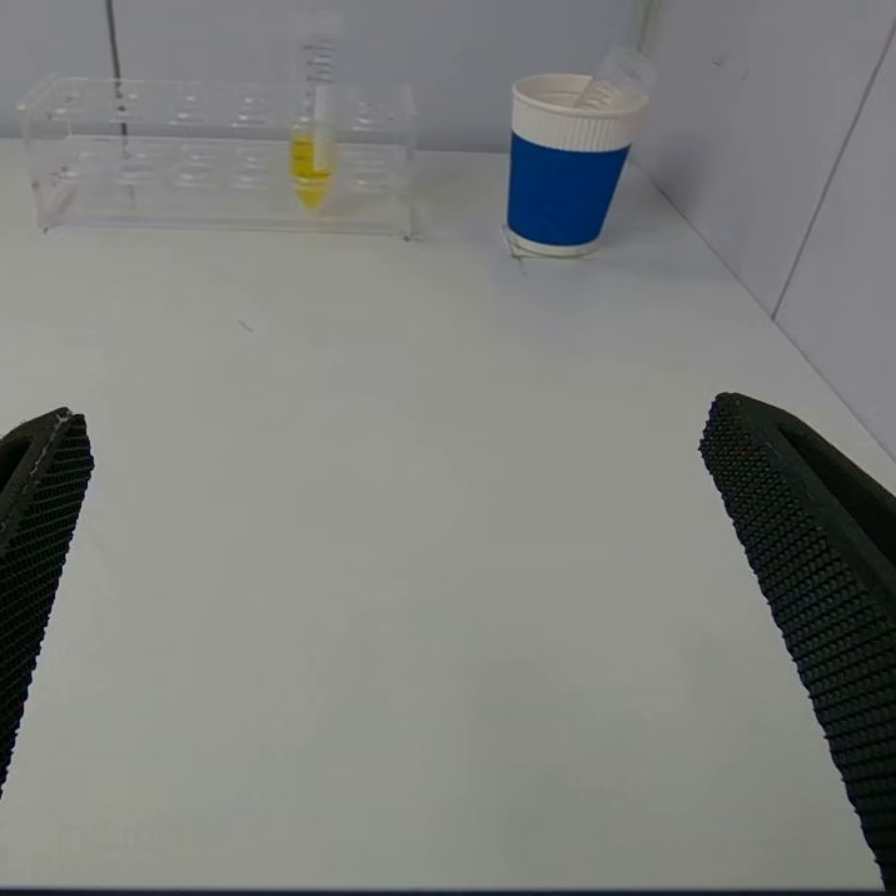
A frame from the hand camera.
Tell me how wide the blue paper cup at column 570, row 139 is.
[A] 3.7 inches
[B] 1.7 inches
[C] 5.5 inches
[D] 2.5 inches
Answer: [D]
